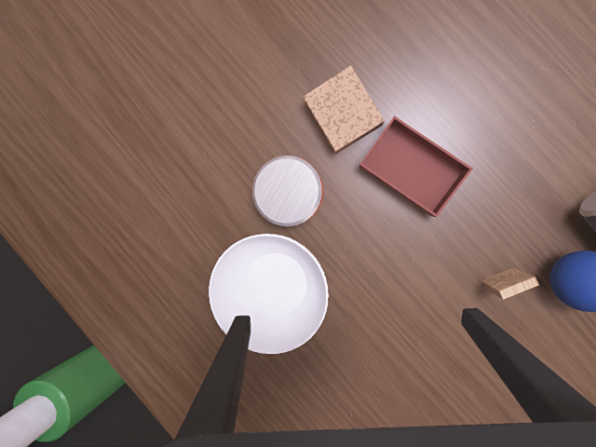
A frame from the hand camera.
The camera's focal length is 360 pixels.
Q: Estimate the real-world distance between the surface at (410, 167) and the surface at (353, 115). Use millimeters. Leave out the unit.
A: 94
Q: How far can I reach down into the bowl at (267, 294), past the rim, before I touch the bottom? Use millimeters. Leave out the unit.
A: 54
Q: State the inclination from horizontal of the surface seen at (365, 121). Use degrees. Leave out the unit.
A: 0
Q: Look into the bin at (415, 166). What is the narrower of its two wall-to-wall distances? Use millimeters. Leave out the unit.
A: 62
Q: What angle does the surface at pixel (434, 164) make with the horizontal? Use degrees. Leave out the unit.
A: 0
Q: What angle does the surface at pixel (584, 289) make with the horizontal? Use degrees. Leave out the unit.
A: 35
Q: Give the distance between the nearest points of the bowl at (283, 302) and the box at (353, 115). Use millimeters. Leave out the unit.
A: 116
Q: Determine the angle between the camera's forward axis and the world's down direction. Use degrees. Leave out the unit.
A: 8
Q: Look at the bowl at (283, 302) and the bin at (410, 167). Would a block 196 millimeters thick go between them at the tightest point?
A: no
